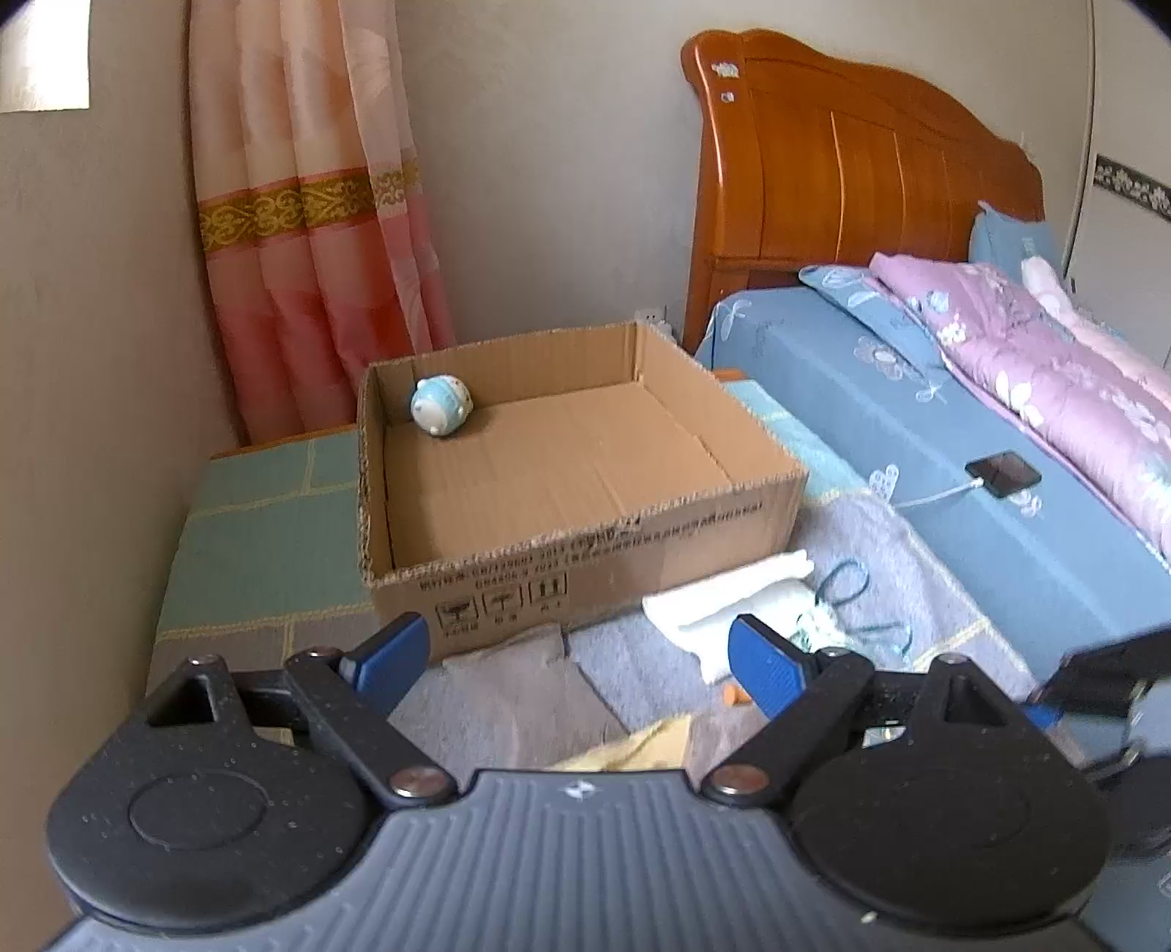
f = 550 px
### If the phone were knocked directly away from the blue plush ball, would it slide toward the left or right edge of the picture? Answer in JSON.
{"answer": "right"}

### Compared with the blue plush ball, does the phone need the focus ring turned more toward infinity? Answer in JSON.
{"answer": "yes"}

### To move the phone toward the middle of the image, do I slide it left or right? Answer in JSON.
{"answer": "left"}

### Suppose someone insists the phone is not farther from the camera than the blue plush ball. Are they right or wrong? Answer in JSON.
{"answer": "wrong"}

